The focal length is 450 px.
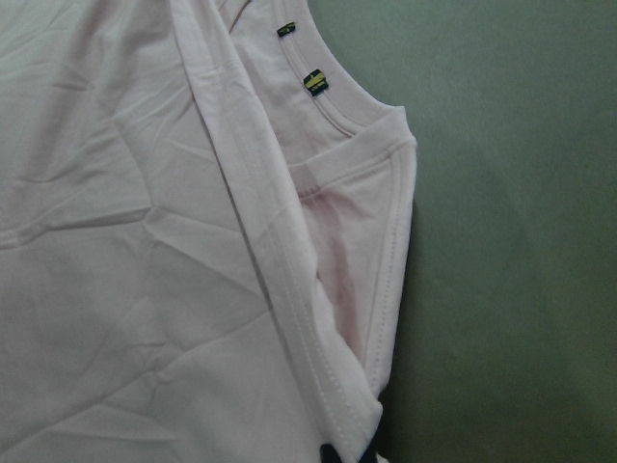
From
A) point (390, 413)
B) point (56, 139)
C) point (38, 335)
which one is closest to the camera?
point (390, 413)

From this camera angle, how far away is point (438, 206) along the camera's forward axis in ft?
0.738

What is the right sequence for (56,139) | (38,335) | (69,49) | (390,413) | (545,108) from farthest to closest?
1. (69,49)
2. (56,139)
3. (38,335)
4. (545,108)
5. (390,413)

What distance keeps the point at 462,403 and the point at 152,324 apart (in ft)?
0.527

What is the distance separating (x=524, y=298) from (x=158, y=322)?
0.185 metres

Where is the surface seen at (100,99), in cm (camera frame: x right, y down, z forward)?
(-14.2, -8.9, 30.3)

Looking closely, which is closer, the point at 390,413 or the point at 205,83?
the point at 390,413

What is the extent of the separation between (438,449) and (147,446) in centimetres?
14.1

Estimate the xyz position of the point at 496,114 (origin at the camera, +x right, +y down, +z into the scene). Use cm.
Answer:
(9.7, -6.0, 23.3)

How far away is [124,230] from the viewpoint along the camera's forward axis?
265 millimetres

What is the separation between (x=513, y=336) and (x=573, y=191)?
0.246 ft

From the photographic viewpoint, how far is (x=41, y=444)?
0.238 m

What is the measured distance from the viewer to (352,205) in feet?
0.755

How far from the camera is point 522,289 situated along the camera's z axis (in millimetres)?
204

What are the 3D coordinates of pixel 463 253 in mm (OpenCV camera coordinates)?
(74, 11, 215)

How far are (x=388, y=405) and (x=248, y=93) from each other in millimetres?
178

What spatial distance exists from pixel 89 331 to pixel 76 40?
0.214m

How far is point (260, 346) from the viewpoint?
21.8cm

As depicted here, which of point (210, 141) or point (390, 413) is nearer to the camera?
point (390, 413)

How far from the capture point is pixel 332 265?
0.224 meters

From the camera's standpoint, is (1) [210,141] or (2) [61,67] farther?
(2) [61,67]

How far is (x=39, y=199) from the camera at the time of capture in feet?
0.949

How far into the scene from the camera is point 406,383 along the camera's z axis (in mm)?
204
